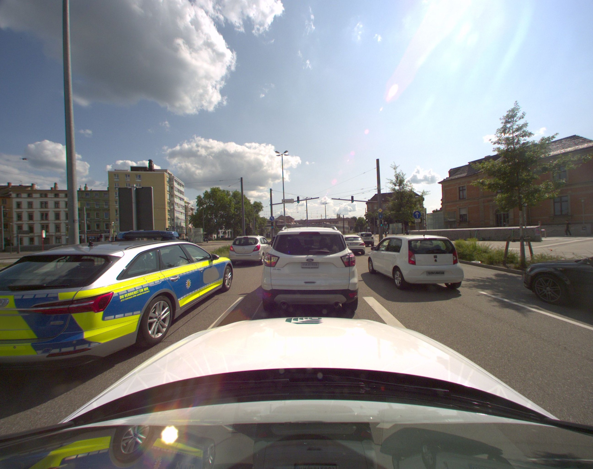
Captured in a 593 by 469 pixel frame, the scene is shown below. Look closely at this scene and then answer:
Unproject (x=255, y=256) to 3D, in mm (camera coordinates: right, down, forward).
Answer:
(-2176, 1083, 10653)

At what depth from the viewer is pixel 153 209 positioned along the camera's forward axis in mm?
8196

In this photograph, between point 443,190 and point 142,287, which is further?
point 443,190

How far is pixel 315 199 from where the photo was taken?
92.6 ft

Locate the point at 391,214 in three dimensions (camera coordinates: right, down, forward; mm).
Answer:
(8193, -1685, 19970)

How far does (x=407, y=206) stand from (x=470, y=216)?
30.4 meters

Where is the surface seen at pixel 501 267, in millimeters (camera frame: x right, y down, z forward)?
(7727, 1298, 8535)

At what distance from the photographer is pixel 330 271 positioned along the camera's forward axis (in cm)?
369

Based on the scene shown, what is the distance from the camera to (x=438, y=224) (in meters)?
37.2

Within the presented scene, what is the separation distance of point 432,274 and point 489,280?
2.97 m

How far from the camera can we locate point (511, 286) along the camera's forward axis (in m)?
6.10

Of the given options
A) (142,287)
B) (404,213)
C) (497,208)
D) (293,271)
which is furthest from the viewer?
(404,213)

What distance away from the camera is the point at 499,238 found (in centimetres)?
2214

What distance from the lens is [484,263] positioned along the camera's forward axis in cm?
942

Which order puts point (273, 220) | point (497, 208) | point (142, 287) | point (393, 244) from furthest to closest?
point (273, 220)
point (497, 208)
point (393, 244)
point (142, 287)

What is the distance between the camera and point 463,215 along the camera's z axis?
46422 millimetres

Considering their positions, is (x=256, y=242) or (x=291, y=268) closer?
(x=291, y=268)

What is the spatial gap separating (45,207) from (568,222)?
116 meters

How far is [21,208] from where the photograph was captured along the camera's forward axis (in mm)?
63689

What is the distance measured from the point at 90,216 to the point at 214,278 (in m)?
87.2

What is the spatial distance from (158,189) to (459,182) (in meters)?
80.6

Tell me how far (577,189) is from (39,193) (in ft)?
386
